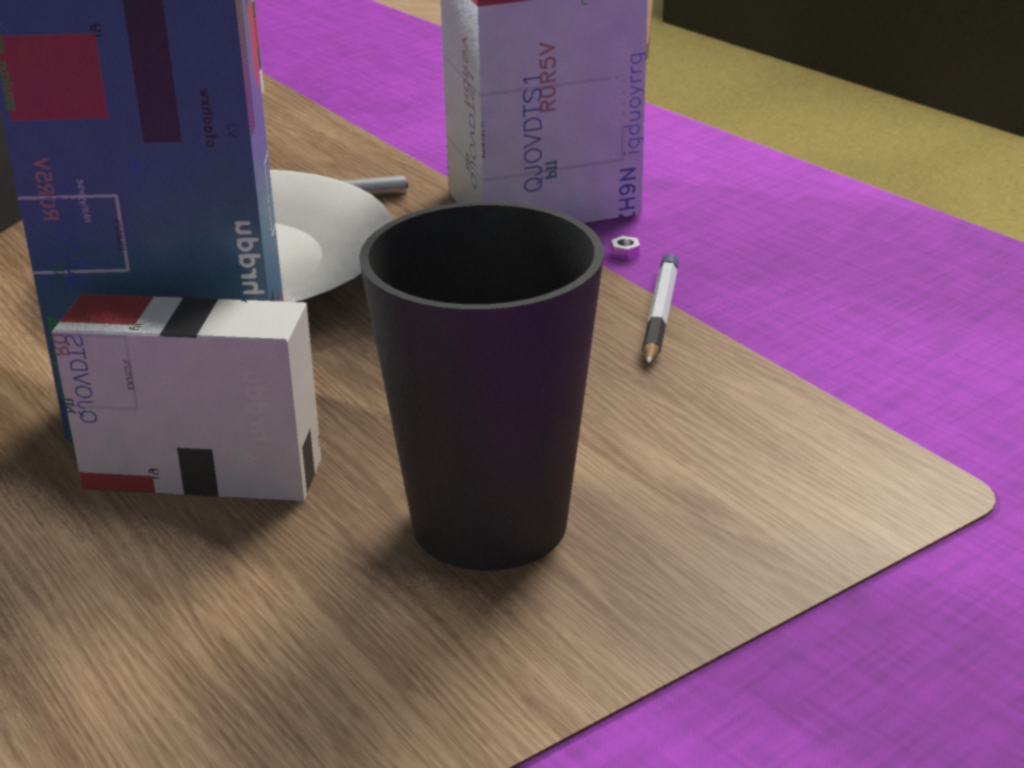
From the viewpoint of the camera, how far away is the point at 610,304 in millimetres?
715

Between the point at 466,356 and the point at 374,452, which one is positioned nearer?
the point at 466,356

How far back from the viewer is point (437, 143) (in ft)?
2.932

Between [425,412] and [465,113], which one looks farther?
[465,113]

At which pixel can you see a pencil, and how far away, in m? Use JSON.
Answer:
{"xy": [660, 307], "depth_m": 0.695}

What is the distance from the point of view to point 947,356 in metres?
0.672

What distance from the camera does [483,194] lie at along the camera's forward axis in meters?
0.764

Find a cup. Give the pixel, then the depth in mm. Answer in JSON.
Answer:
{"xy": [485, 371], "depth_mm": 491}

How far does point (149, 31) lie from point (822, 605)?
30.7 centimetres

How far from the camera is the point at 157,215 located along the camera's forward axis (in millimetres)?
572

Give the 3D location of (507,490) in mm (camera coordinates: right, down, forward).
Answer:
(-2, 36, 523)

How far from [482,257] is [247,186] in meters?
0.092

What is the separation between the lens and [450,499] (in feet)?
1.730

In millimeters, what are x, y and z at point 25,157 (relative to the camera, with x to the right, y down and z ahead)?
(-177, -82, 559)

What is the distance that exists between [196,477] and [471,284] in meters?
0.130

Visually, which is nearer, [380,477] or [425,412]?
[425,412]

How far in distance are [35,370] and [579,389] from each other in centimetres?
27.6

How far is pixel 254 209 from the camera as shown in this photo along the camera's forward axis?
572 mm

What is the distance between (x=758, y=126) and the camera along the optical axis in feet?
8.929
